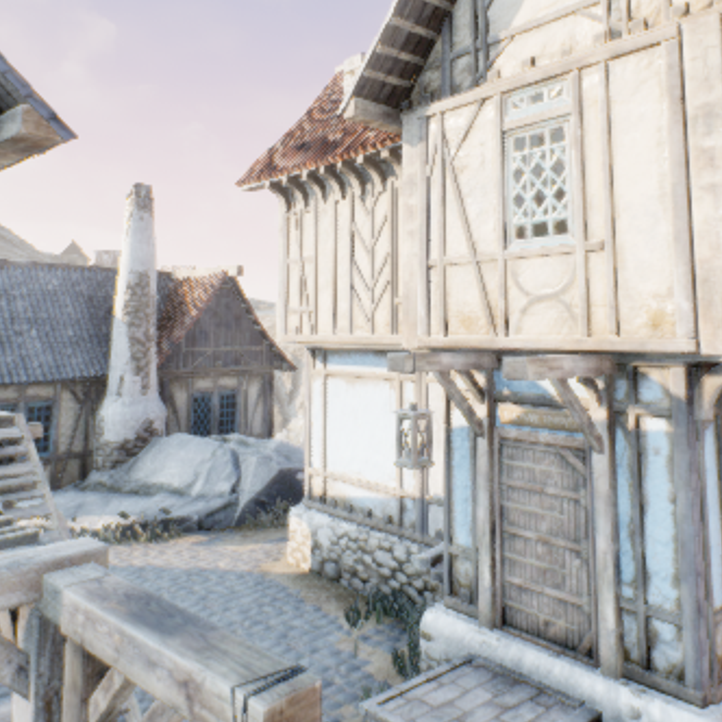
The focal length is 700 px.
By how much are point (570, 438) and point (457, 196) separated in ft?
9.78

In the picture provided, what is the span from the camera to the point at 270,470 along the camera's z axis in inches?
660

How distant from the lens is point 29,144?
5985 millimetres

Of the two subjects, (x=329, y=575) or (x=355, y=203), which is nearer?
(x=355, y=203)

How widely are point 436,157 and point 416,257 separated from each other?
50.0 inches

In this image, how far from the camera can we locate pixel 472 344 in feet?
26.0

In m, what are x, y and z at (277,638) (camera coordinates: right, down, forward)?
(-1.13, 3.70, 10.40)

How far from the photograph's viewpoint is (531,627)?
25.5 feet

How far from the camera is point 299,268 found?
12.5 m

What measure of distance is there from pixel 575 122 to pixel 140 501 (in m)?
13.2

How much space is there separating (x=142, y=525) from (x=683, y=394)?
12.0 m

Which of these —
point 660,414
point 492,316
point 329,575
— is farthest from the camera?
point 329,575

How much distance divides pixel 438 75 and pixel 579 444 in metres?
4.84

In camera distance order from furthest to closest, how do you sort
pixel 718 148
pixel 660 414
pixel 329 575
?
pixel 329 575 > pixel 660 414 > pixel 718 148

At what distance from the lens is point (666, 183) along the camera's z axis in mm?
6149

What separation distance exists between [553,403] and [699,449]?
1468 millimetres

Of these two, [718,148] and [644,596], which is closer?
[718,148]

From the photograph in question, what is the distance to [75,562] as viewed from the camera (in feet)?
12.8

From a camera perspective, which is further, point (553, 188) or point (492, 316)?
point (492, 316)

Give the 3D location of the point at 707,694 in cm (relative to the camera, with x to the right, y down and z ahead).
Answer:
(300, 280, 650)

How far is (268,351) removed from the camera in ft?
71.6

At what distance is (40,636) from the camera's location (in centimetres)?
380

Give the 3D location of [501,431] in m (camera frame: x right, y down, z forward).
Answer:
(1.56, 0.72, 7.91)
